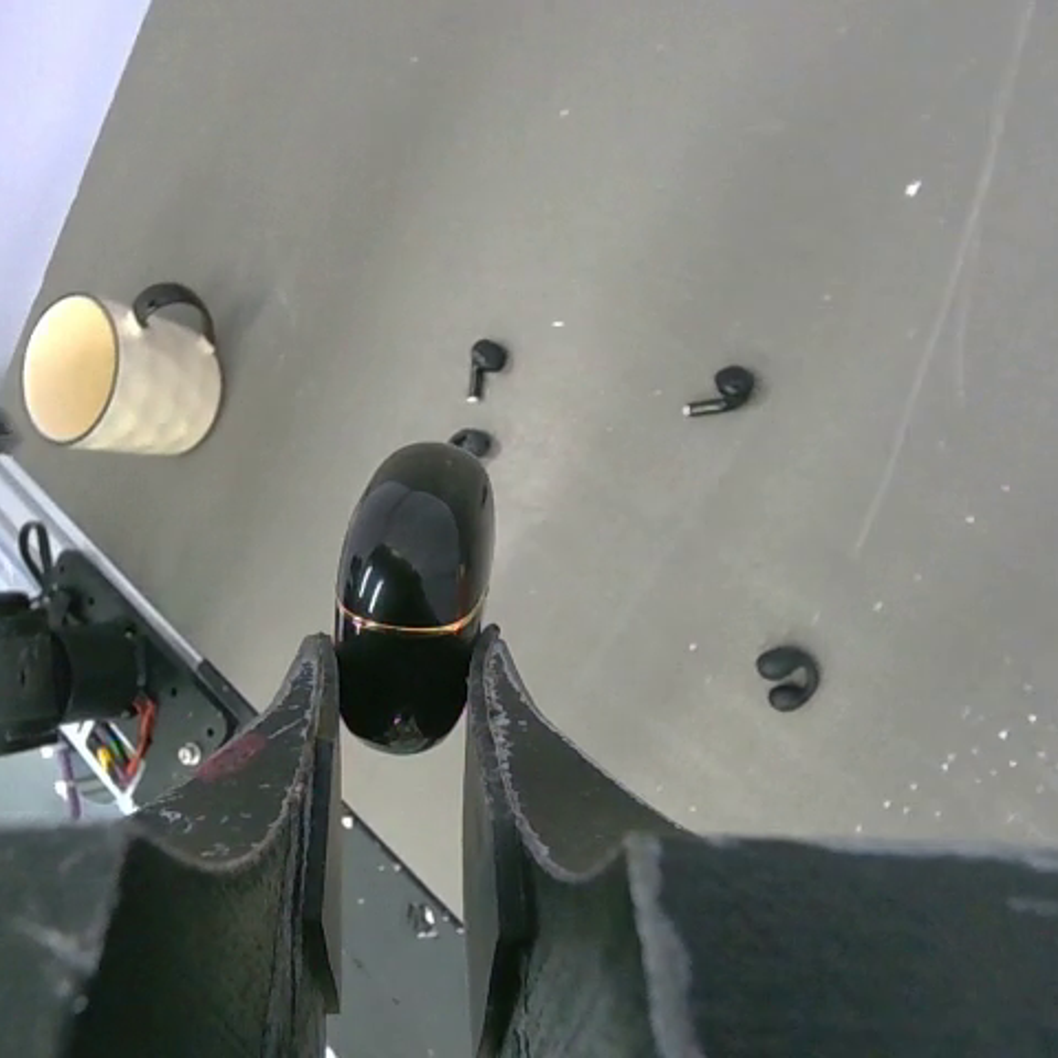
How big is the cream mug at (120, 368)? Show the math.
True size ≈ 11.6 cm
Edge pixels: (23, 368), (219, 368)
Size in the image = 219 − 23 = 196 px
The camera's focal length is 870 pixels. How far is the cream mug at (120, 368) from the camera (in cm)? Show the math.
Distance from the camera = focal length × true size ÷ size in the image = 870 × 11.6 ÷ 196 = 51.5 cm
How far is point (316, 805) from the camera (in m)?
0.094
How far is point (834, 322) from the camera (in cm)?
36.4
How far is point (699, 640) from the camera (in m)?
0.390
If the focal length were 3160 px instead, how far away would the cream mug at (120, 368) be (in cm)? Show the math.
Distance from the camera = focal length × true size ÷ size in the image = 3160 × 11.6 ÷ 196 = 187.0 cm
